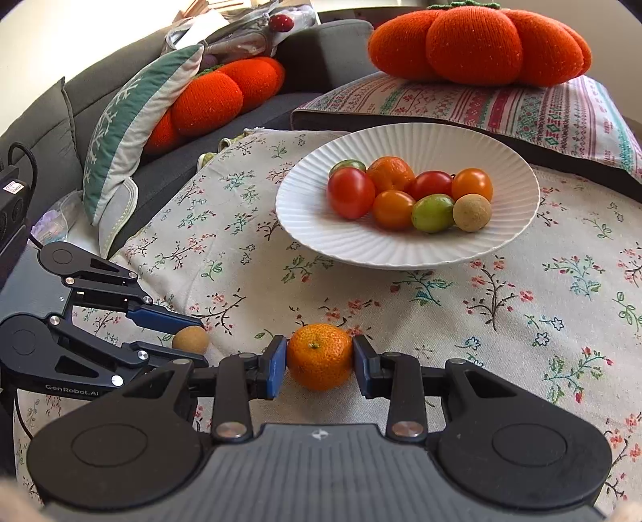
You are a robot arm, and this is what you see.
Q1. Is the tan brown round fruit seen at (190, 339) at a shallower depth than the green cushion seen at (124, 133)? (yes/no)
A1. Yes

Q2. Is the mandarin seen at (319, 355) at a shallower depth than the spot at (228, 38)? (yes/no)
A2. Yes

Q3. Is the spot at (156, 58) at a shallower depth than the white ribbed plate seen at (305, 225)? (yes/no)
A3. No

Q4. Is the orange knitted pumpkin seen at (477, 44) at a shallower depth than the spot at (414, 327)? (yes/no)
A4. No

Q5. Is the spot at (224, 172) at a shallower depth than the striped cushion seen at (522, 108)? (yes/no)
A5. No

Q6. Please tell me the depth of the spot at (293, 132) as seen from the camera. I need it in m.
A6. 0.409 m

